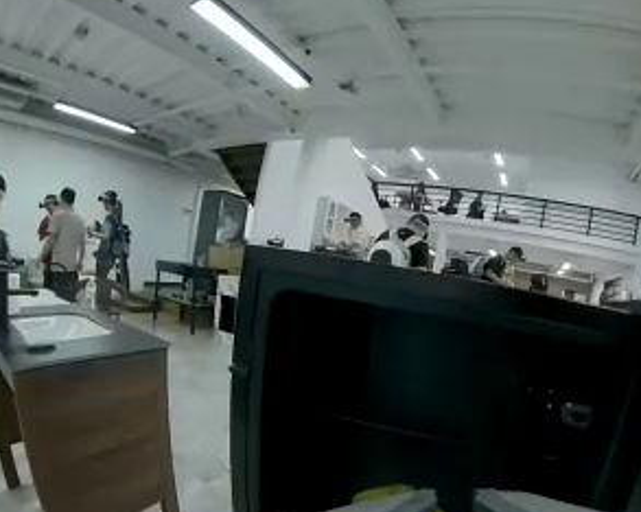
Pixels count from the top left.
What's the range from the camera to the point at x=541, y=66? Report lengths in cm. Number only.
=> 214.7
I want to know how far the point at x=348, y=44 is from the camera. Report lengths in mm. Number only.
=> 2758
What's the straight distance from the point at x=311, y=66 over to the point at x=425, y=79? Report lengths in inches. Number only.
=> 43.2
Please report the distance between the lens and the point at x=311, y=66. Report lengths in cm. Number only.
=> 324.2
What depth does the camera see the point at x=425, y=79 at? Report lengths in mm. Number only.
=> 2853
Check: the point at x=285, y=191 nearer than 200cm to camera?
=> no
